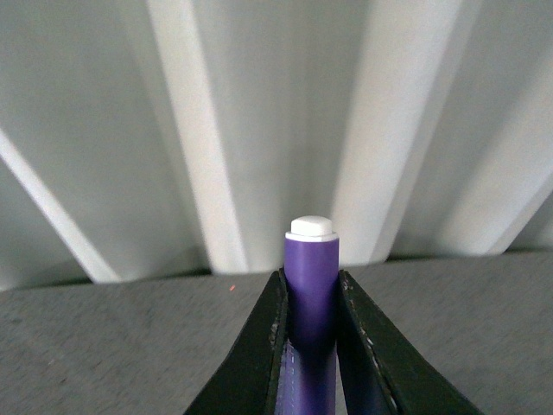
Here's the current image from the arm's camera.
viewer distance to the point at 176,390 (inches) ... 12.6
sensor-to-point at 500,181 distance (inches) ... 13.7
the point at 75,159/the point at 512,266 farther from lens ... point at 512,266
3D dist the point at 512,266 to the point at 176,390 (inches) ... 16.1
